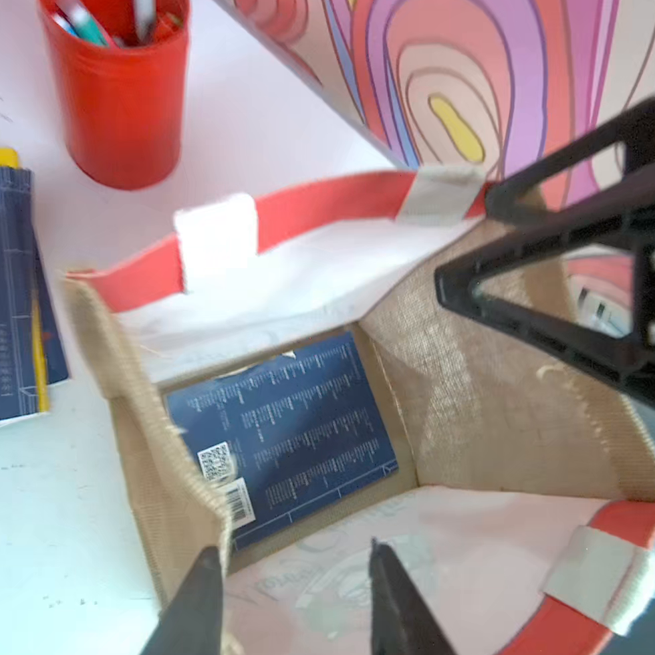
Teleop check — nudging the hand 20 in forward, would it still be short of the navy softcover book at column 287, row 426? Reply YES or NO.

NO

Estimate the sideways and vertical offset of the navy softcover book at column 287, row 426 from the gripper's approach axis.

left 0.2 in, down 7.0 in

